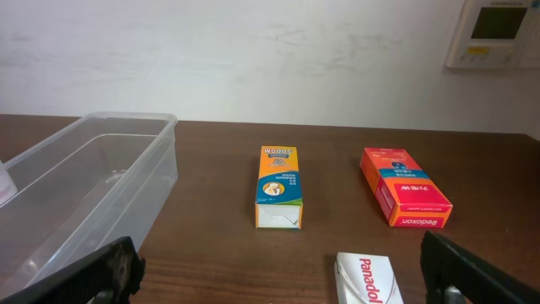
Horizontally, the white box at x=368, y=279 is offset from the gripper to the right.
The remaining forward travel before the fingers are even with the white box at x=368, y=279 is 10.8 cm.
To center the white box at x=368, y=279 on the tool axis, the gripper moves 9.2 cm to the right and 13.9 cm down.
